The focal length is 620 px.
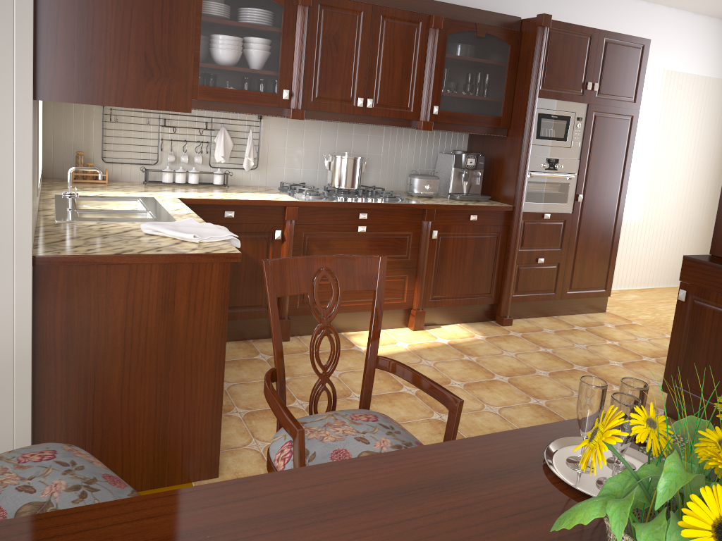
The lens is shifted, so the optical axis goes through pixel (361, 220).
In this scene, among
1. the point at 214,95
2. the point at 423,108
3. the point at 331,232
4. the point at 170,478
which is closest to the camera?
the point at 170,478

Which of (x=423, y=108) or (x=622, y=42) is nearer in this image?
(x=423, y=108)

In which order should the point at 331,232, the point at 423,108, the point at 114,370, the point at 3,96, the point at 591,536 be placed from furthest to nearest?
the point at 423,108 → the point at 331,232 → the point at 114,370 → the point at 3,96 → the point at 591,536

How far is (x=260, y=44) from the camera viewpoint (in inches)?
132

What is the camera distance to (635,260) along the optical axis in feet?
18.4

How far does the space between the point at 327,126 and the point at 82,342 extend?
8.14 feet

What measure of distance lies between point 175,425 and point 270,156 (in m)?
2.17

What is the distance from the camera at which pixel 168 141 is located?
367 centimetres

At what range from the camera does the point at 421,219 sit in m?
3.85

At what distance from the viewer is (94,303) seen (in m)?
1.90

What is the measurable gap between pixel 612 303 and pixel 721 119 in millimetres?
2196

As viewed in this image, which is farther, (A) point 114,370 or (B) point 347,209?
(B) point 347,209

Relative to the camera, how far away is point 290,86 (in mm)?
3454

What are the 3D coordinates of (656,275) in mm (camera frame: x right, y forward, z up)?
(2734, 5776, -505)

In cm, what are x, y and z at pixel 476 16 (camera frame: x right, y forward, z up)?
(72, 392, 128)

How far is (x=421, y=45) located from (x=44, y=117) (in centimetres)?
217

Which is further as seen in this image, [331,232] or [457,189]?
[457,189]

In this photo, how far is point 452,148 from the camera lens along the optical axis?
454 centimetres

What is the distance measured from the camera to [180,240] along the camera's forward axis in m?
2.17

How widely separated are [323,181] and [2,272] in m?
2.60

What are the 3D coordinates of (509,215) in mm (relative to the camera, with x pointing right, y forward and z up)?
(988, 4150, 32)

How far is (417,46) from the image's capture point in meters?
3.76

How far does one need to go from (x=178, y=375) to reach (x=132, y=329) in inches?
9.0
